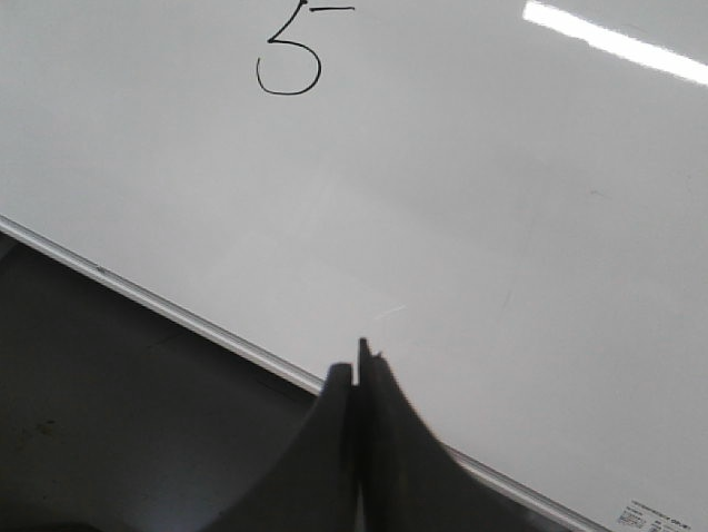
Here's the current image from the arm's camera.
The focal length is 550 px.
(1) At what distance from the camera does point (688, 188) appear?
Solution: 34.8 cm.
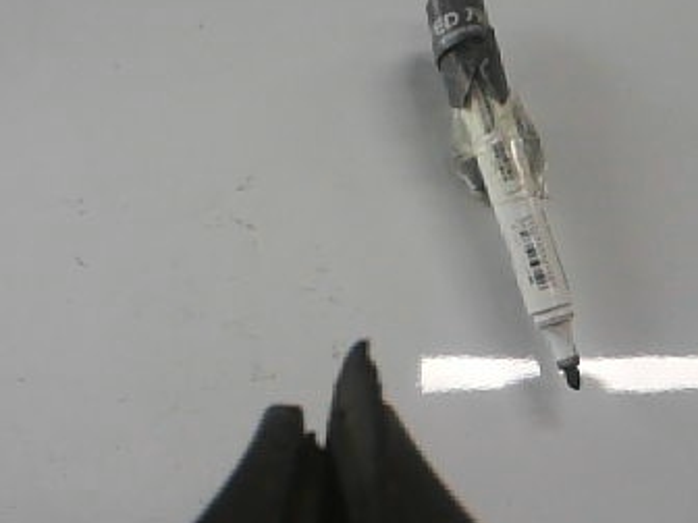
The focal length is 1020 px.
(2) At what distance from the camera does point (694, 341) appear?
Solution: 33.6 cm.
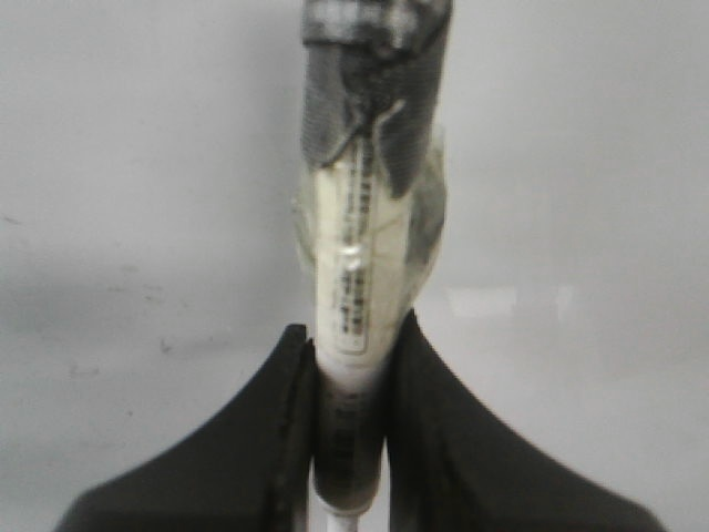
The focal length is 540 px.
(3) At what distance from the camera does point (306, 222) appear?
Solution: 11.4 cm.
